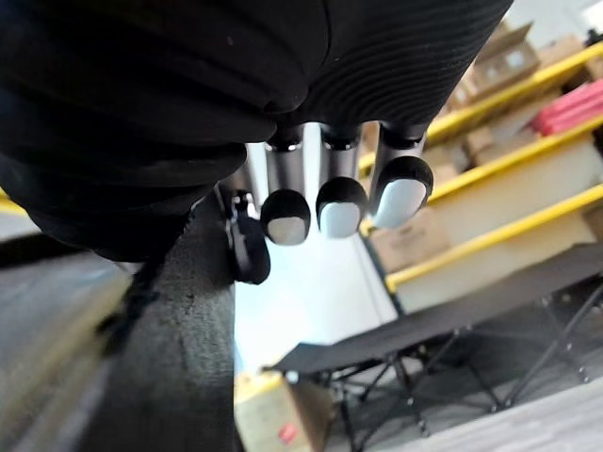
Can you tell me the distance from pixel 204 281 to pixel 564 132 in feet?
5.883

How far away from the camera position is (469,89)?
1207 millimetres

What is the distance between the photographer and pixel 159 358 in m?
0.064

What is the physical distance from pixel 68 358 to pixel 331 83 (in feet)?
0.303

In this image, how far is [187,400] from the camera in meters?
0.069

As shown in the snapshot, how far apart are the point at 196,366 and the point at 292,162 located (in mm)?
80

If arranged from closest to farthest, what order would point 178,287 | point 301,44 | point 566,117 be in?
point 301,44
point 178,287
point 566,117

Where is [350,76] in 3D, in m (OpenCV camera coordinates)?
(0.013, -0.039, 0.068)

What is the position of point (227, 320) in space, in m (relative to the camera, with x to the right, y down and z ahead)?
(-0.023, 0.028, 0.096)

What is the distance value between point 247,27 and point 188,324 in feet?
0.220

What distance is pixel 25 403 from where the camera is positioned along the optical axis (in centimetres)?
6.5

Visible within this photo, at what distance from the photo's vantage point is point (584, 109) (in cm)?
121.8

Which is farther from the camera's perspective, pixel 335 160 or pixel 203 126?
pixel 335 160

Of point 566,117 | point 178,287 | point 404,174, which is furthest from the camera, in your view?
point 566,117

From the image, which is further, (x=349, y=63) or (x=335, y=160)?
(x=335, y=160)

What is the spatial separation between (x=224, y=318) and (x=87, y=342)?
1.48 inches

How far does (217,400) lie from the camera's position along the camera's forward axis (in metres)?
0.082

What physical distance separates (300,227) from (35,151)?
8.0cm

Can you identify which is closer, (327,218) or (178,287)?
(178,287)

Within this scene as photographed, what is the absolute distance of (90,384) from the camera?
0.191 feet

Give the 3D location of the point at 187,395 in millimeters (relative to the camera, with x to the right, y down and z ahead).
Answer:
(-26, 38, 69)

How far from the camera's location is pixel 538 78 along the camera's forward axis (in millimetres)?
1185

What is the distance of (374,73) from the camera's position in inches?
2.64
